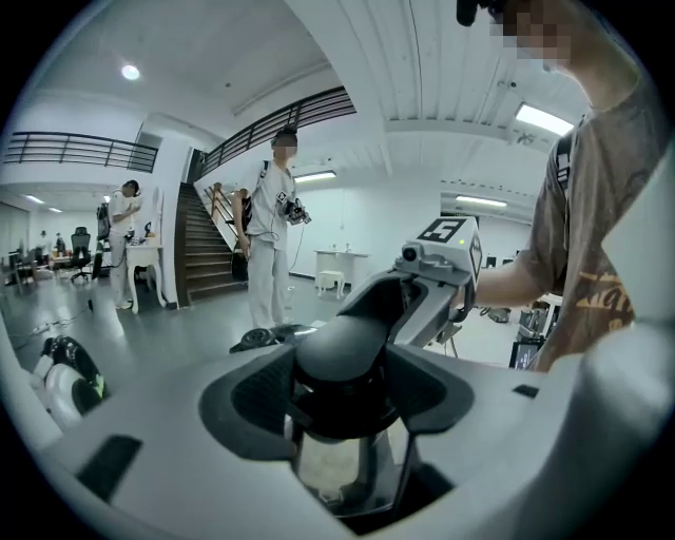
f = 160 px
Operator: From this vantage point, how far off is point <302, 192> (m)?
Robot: 3.671 m
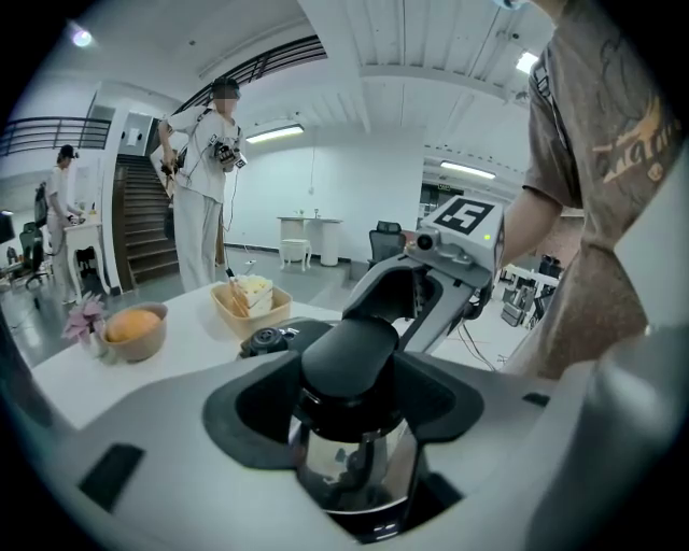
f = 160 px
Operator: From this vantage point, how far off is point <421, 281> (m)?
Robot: 0.174 m
